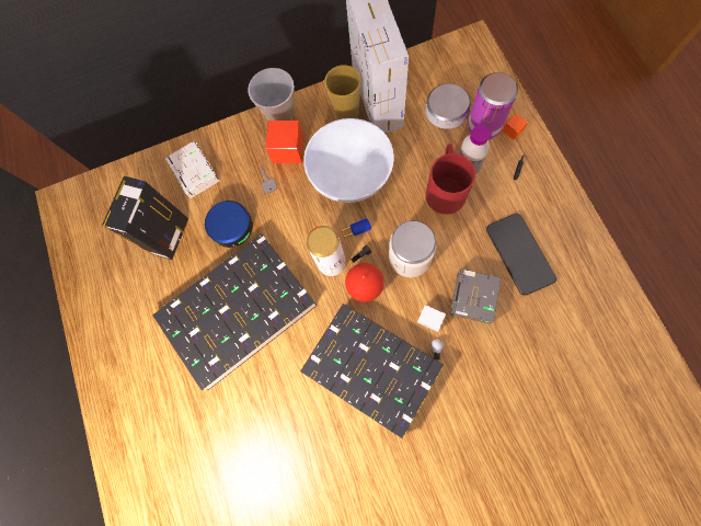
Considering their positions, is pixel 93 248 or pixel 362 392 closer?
pixel 362 392

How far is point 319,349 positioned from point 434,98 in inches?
20.72

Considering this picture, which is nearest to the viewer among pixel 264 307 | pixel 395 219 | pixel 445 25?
pixel 264 307

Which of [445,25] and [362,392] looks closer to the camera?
[362,392]

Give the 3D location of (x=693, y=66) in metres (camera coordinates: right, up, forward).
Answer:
(1.355, 0.776, 1.800)

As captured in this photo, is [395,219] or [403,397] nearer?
[403,397]

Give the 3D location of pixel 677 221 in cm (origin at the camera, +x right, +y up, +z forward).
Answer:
(117.7, 14.8, 164.2)

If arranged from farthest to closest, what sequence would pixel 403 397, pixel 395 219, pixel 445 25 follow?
pixel 445 25 > pixel 395 219 > pixel 403 397

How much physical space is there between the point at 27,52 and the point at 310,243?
704 millimetres

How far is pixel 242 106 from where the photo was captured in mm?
1268

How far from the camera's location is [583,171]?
1.717 m

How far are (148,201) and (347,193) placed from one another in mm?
353

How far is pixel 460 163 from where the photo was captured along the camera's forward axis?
81.1 centimetres

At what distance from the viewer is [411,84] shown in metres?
0.939

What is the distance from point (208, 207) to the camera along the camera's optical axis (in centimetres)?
89.8

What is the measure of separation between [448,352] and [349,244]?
0.263 meters

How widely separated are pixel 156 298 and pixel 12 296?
0.721 ft

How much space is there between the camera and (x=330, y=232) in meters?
0.724

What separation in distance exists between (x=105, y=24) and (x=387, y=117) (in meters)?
0.587

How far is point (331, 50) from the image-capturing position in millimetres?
1199

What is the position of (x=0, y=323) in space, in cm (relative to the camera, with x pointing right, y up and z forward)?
(-54.3, -9.4, 70.8)

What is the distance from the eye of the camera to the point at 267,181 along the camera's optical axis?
2.955ft

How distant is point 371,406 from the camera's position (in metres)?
0.747
